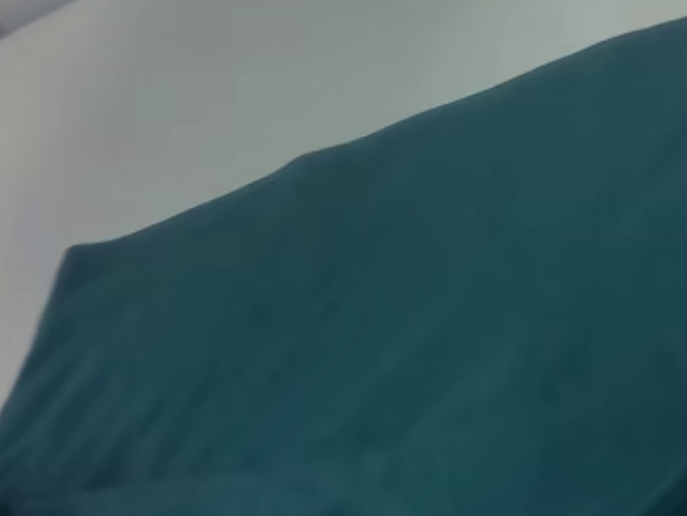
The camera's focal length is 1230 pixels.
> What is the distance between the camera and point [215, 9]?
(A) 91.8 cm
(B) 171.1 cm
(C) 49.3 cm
(A)
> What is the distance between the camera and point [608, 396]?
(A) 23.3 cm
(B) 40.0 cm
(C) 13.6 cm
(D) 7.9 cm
(B)
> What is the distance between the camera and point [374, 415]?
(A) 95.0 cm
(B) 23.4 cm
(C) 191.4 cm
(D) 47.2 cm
(D)
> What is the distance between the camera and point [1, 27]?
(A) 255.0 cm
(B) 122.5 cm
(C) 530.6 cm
(B)
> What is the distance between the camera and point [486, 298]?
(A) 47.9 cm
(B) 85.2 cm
(A)
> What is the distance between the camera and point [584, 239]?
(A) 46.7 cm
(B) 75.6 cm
(A)
